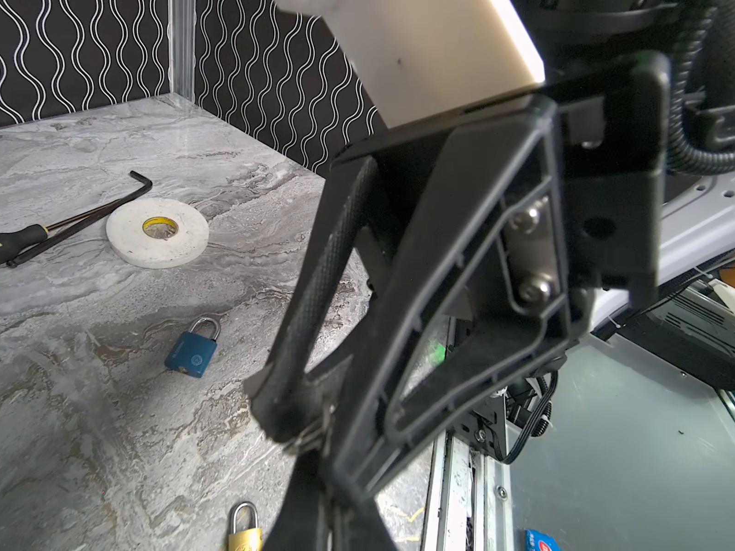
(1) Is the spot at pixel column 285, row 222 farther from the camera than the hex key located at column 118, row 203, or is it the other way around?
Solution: spot at pixel column 285, row 222
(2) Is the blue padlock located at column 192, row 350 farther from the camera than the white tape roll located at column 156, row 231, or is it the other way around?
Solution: white tape roll
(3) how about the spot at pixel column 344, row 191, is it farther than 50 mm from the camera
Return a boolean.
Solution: true
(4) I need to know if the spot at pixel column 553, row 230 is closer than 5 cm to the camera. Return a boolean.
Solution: false
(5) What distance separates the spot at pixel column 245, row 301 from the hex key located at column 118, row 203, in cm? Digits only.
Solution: 21.9
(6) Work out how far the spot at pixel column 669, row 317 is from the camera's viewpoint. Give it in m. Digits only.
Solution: 0.654
